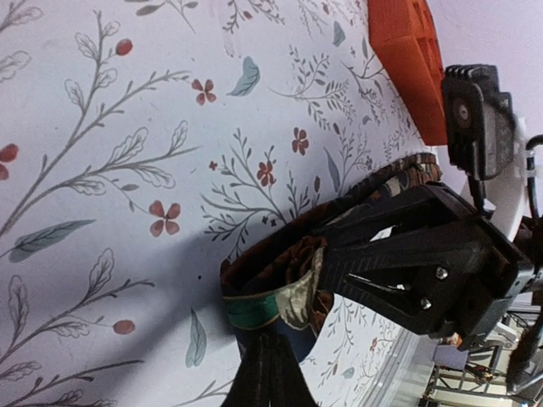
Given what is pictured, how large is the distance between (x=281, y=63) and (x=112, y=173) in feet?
0.367

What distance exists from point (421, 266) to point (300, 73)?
0.132m

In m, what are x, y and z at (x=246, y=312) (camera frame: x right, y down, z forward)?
(-0.008, 0.040, 0.096)

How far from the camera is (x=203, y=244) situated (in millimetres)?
113

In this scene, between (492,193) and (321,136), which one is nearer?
(492,193)

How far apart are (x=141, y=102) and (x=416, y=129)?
0.419m

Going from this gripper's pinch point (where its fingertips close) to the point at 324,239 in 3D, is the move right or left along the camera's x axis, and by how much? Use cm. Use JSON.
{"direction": "right", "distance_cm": 2.7}

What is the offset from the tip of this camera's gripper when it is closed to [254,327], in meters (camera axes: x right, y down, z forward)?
(-0.006, -0.006, 0.002)

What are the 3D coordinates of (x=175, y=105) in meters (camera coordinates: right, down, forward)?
(-0.036, -0.036, 0.103)

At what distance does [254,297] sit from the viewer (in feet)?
0.314

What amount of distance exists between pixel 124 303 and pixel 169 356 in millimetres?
30

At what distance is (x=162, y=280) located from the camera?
9.8cm

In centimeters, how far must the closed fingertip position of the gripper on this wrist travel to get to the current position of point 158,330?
4.2

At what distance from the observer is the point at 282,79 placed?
152 mm

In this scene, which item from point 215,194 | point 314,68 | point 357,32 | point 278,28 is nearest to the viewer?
point 215,194

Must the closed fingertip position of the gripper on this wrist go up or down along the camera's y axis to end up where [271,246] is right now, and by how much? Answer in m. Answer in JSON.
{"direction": "up", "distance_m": 0.029}

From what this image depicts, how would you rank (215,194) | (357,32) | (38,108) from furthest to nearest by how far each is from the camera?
(357,32) → (215,194) → (38,108)

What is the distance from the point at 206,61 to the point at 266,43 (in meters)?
0.047

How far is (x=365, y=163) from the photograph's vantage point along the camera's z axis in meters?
0.235

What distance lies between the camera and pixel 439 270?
124 millimetres

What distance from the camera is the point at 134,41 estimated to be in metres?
0.088

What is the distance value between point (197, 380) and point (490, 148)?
165mm

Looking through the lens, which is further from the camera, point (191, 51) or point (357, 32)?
point (357, 32)

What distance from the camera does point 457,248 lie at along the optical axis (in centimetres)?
11.4

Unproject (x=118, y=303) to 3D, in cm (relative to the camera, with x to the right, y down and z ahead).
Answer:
(-5.1, 3.5, 8.4)

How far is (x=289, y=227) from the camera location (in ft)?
0.493
